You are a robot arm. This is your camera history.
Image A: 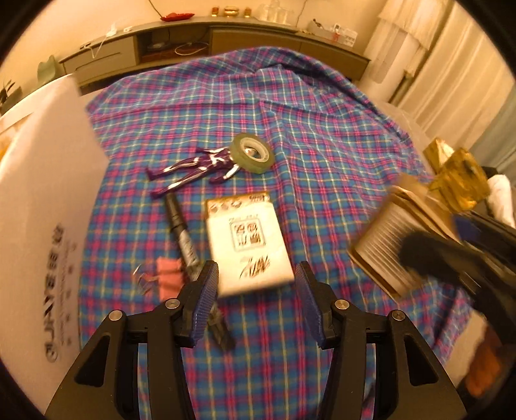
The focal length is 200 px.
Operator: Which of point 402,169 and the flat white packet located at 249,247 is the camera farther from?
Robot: point 402,169
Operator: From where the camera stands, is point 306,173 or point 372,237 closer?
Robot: point 372,237
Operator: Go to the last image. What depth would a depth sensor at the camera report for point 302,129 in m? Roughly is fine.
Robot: 0.24
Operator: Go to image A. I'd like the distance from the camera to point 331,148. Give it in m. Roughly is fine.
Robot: 0.23
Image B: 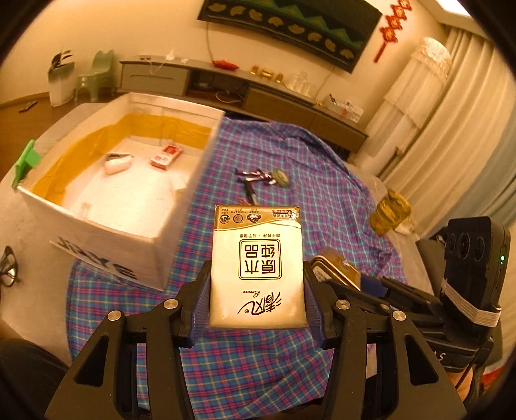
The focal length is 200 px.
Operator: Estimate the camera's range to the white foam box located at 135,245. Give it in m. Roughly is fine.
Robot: 0.15
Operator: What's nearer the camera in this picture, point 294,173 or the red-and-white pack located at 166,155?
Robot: red-and-white pack located at 166,155
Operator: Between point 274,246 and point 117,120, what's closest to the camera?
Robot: point 274,246
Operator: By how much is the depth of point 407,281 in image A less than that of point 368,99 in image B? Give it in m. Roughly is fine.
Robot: 1.53
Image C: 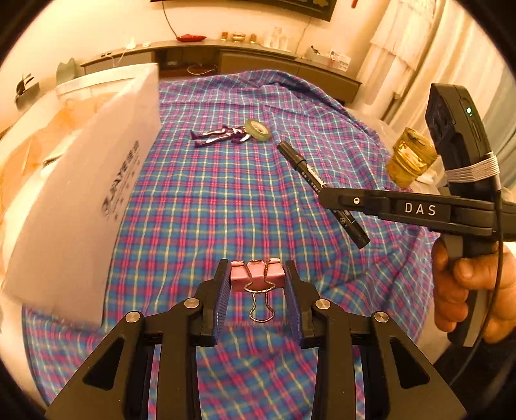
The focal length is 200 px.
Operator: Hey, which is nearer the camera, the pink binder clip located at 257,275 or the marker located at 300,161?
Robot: pink binder clip
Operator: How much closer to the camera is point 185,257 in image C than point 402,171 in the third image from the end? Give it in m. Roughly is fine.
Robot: 0.04
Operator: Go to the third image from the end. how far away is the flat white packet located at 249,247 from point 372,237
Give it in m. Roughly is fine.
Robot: 0.08
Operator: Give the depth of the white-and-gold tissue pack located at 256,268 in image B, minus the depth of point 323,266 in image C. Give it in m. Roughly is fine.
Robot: -0.10
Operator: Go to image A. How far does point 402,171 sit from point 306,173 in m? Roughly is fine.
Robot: 0.16
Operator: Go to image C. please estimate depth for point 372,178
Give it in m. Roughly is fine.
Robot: 0.29
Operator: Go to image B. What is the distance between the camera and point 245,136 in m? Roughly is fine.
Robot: 0.54
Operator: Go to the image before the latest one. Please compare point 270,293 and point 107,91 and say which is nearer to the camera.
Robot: point 270,293
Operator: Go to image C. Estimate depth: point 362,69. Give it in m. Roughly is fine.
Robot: 1.25
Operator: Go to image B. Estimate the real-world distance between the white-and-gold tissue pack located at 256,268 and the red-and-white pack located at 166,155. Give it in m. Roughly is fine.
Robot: 0.36
